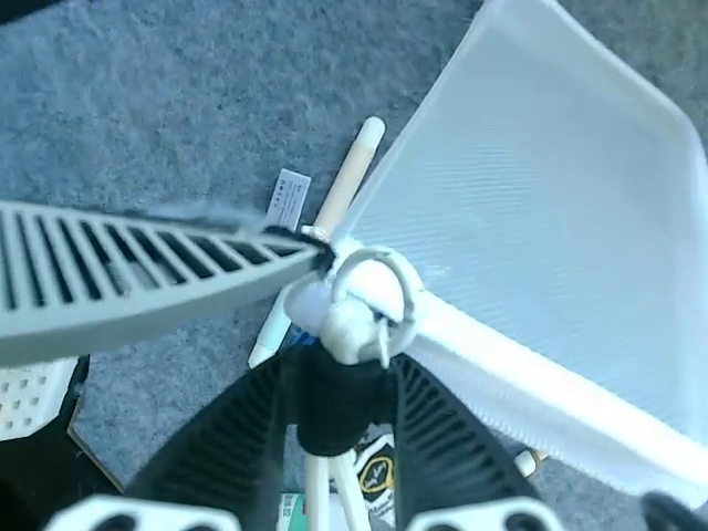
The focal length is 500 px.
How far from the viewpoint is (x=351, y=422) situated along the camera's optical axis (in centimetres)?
12.1

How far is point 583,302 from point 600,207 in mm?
51

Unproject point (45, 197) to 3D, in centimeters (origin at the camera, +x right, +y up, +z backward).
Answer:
(-16.2, 3.5, -25.3)

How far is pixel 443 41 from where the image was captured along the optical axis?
259 mm

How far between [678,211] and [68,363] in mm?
323

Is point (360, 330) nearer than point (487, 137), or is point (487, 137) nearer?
point (360, 330)

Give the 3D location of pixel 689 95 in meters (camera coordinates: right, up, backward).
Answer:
(0.172, 0.091, -0.265)

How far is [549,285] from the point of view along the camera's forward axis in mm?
261

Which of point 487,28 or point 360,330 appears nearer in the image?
point 360,330

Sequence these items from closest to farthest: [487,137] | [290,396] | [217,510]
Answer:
1. [217,510]
2. [290,396]
3. [487,137]

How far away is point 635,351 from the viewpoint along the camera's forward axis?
267 mm

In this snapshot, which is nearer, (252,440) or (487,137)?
(252,440)

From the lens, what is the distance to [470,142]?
246 millimetres

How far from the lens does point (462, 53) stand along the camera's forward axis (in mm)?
257

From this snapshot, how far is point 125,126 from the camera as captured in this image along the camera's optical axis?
0.25 meters

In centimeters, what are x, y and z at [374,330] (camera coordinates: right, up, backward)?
(0.2, -1.5, -12.0)

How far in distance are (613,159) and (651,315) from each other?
0.09 m

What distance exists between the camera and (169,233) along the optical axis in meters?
0.08

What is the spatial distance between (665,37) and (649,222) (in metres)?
0.10

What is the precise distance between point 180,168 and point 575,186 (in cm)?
20.4

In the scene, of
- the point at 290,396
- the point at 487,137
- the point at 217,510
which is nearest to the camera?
the point at 217,510

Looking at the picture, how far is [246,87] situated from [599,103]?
0.601 ft

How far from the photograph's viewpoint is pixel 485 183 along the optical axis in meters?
0.25
